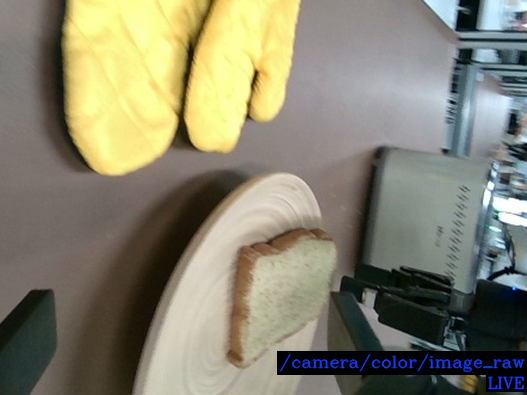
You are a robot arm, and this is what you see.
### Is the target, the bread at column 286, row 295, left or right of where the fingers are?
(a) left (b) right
b

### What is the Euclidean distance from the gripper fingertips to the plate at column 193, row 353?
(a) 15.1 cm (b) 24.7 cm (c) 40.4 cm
b

